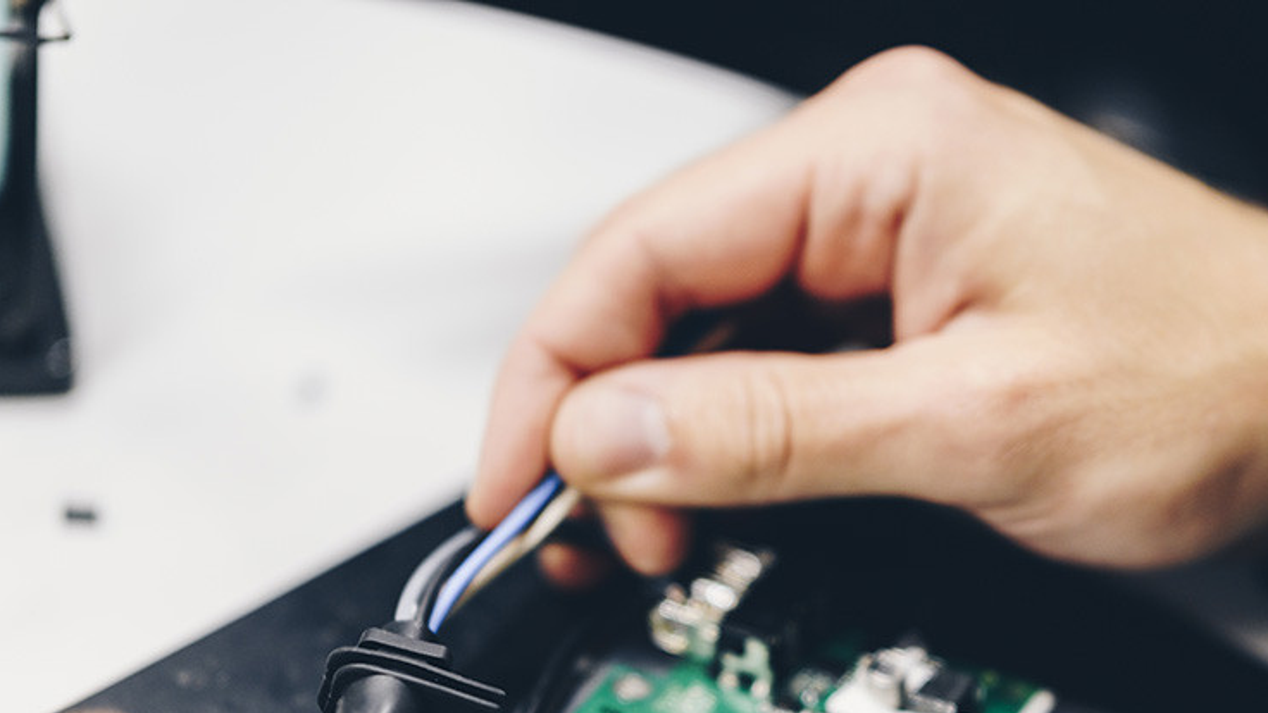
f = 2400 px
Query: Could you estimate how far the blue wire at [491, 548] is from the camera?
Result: 37.1 cm
